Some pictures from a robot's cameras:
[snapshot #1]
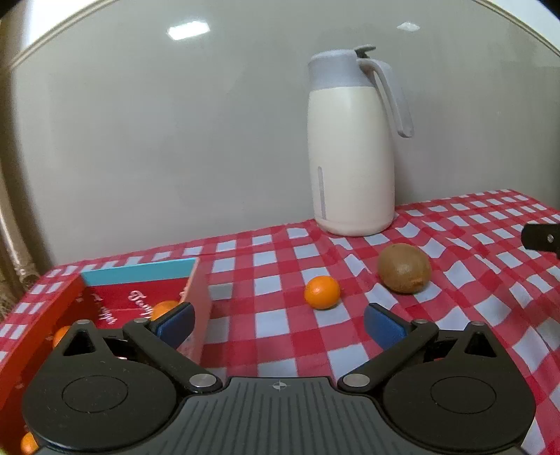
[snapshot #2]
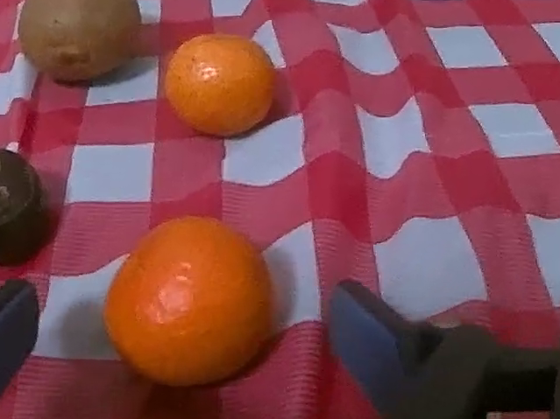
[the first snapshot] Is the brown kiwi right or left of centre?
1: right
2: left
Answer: 1
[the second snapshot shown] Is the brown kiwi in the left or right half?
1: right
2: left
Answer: 2
